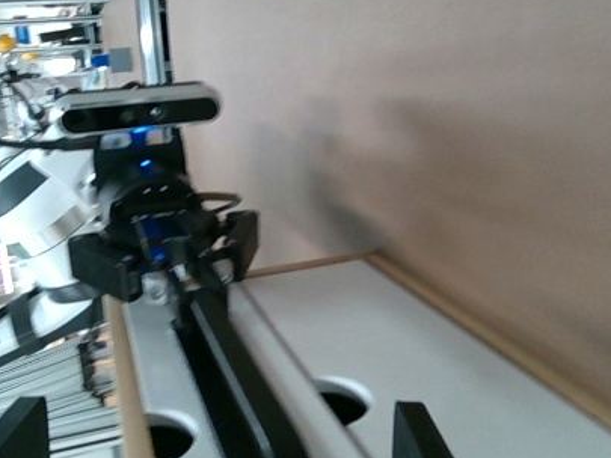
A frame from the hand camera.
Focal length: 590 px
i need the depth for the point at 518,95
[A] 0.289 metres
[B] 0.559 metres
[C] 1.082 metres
[A]
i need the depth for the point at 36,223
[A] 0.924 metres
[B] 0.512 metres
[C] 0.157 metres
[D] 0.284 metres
[B]
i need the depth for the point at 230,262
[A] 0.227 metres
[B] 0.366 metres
[B]
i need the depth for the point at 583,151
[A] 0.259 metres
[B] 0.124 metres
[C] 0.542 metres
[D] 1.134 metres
[A]
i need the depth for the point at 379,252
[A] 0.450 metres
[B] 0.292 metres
[A]
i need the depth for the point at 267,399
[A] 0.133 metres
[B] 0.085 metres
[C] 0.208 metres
[C]
